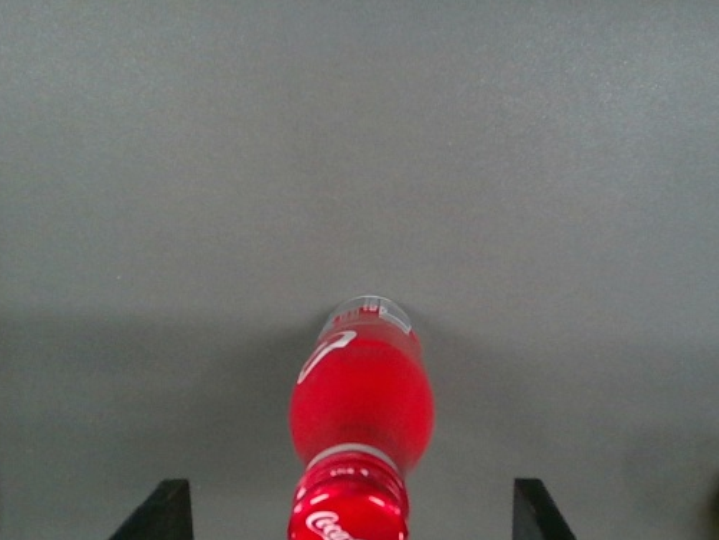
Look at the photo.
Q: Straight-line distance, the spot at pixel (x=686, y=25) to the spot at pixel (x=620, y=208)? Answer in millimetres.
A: approx 98 millimetres
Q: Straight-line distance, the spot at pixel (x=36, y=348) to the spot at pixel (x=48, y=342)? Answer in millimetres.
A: approx 7 millimetres
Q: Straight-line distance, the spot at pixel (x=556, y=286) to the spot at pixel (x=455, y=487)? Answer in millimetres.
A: approx 129 millimetres
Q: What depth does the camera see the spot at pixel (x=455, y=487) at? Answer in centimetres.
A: Depth: 31.2 centimetres.
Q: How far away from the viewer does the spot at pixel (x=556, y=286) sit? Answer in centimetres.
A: Estimated at 29.8 centimetres.
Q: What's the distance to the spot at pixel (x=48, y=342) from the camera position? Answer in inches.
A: Around 12.1 inches.
